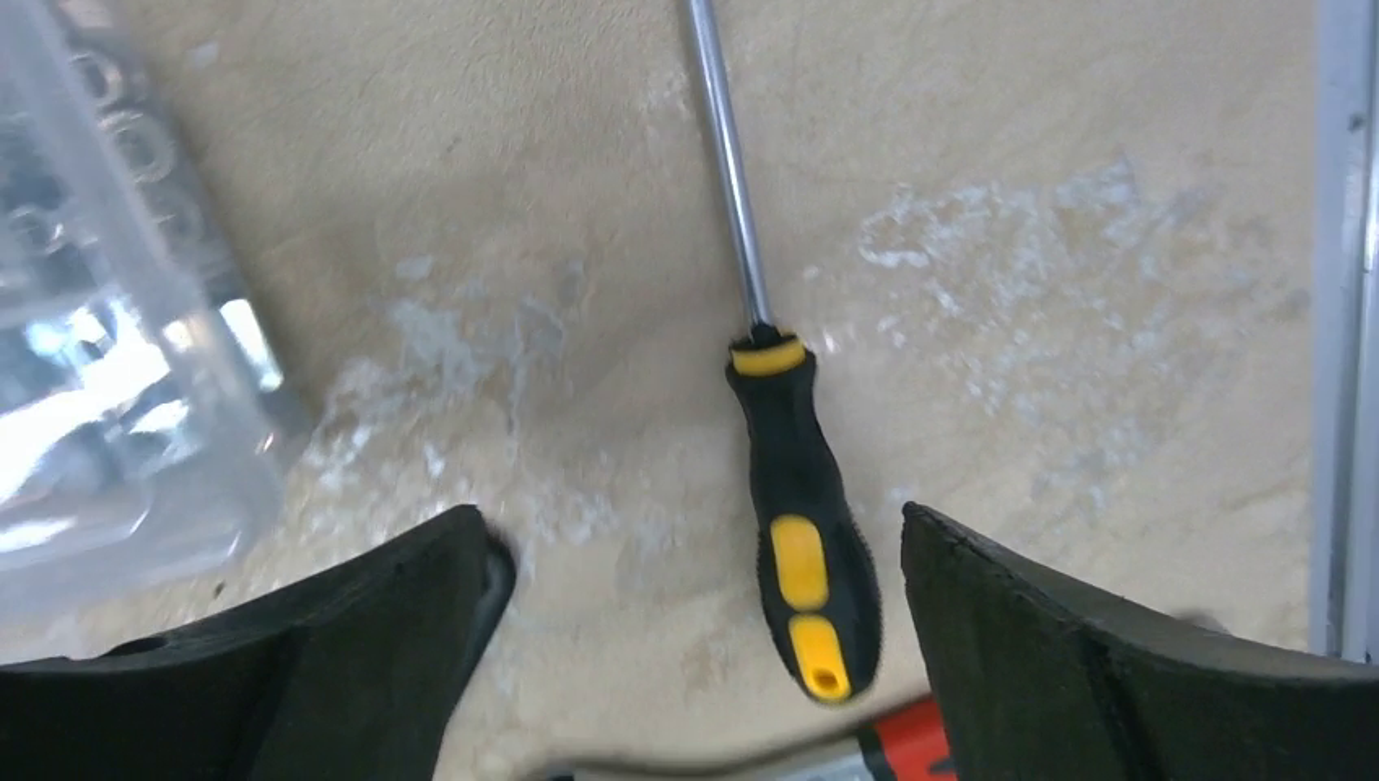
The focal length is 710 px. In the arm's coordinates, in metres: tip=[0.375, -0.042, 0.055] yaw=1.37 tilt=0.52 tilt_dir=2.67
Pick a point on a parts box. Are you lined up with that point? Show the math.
Parts box: at (98, 358)
Spot straight below the gripper: (674, 461)
Gap right in the image ≈ -0.105 m
Gap up in the image ≈ 0.040 m
Image right, in the arm's axes = (cos(yaw), sin(yaw)) = (cos(1.37), sin(1.37)) = (0.199, 0.980)
Image up, in the arm's axes = (-sin(yaw), cos(yaw)) = (-0.980, 0.199)
Move = gap right × image right + gap up × image up = -0.105 × (0.199, 0.980) + 0.040 × (-0.980, 0.199) = (-0.060, -0.095) m
Goal = tip + move = (0.375, -0.042) + (-0.060, -0.095) = (0.315, -0.137) m
Length of the move = √((-0.060)² + (-0.095)²) = 0.112 m
Lined up (within 0.02 m)? 0.112 ≥ 0.02, so no
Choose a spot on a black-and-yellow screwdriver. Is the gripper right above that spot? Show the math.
Black-and-yellow screwdriver: at (789, 488)
Spot straight below the gripper: (674, 461)
Gap right in the image ≈ 0.025 m
Gap up in the image ≈ 0.000 m
Image right, in the arm's axes = (cos(yaw), sin(yaw)) = (cos(1.37), sin(1.37)) = (0.199, 0.980)
Image up, in the arm's axes = (-sin(yaw), cos(yaw)) = (-0.980, 0.199)
Move = gap right × image right + gap up × image up = 0.025 × (0.199, 0.980) + 0.000 × (-0.980, 0.199) = (0.005, 0.025) m
Goal = tip + move = (0.375, -0.042) + (0.005, 0.025) = (0.380, -0.017) m
Length of the move = √(0.005² + 0.025²) = 0.025 m
Lined up (within 0.02 m)? 0.025 ≥ 0.02, so no
